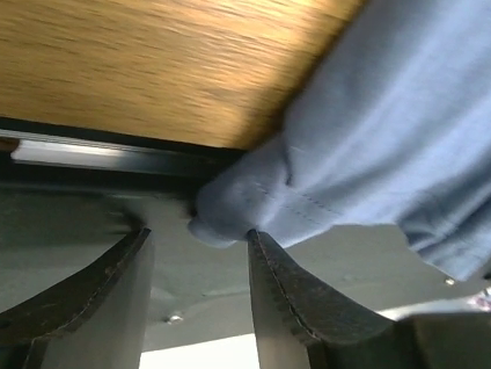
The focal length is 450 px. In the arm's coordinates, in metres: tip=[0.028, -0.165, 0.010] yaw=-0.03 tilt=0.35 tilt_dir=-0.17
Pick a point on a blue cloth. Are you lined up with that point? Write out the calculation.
Blue cloth: at (437, 125)
Spot straight below the gripper: (197, 234)
Error right in the picture ≈ 0.073 m
Error up in the picture ≈ 0.034 m
Picture right, in the arm's axes = (cos(yaw), sin(yaw)) = (cos(-0.03), sin(-0.03)) = (1.000, -0.030)
Picture up, in the arm's axes = (-sin(yaw), cos(yaw)) = (0.030, 1.000)
Move = error right * picture right + error up * picture up = 0.073 * (1.000, -0.030) + 0.034 * (0.030, 1.000) = (0.074, 0.032) m
New position = tip + move = (0.028, -0.165) + (0.074, 0.032) = (0.102, -0.133) m
Length of the move = sqrt(0.074^2 + 0.032^2) = 0.081 m
Lined up (within 0.02 m)? 0.081 >= 0.02, so no
